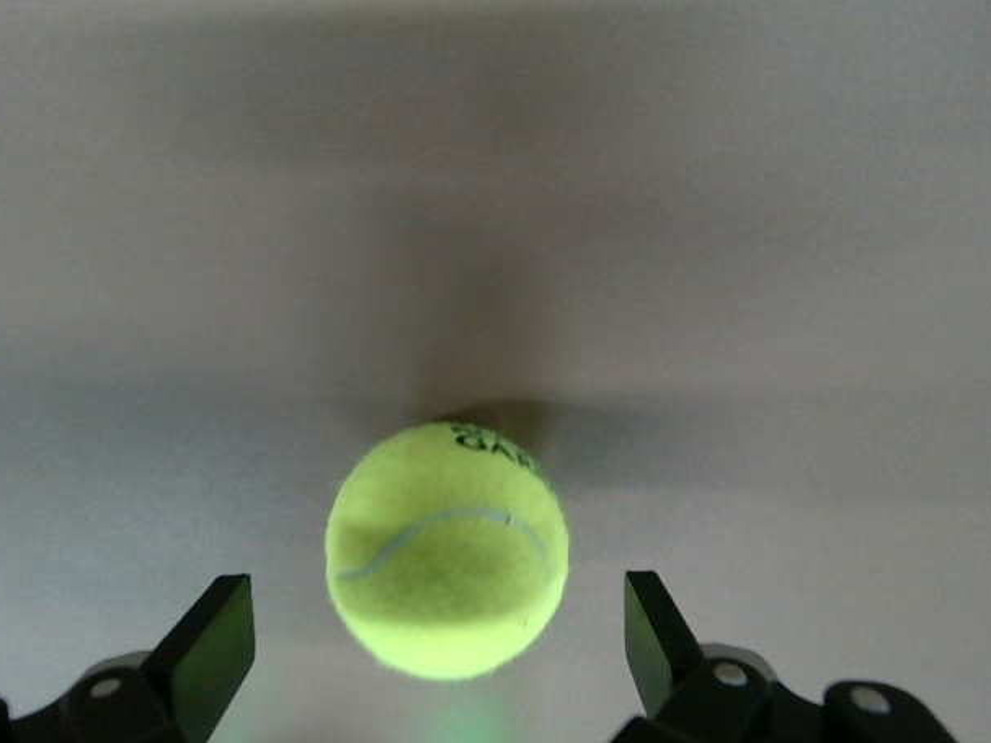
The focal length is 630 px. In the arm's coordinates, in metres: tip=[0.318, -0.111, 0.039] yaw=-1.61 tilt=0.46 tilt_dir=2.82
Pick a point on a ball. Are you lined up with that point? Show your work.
Ball: at (448, 547)
Where the gripper would land: (439, 583)
Gap right in the image ≈ 0.004 m
Gap up in the image ≈ 0.023 m
Image right, in the arm's axes = (cos(yaw), sin(yaw)) = (cos(-1.61), sin(-1.61)) = (-0.039, -0.999)
Image up, in the arm's axes = (-sin(yaw), cos(yaw)) = (0.999, -0.039)
Move = gap right × image right + gap up × image up = 0.004 × (-0.039, -0.999) + 0.023 × (0.999, -0.039) = (0.023, -0.005) m
Target = tip + move = (0.318, -0.111) + (0.023, -0.005) = (0.341, -0.116) m
Length of the move = √(0.023² + (-0.005)²) = 0.024 m
Lined up (within 0.02 m)? 0.024 ≥ 0.02, so no
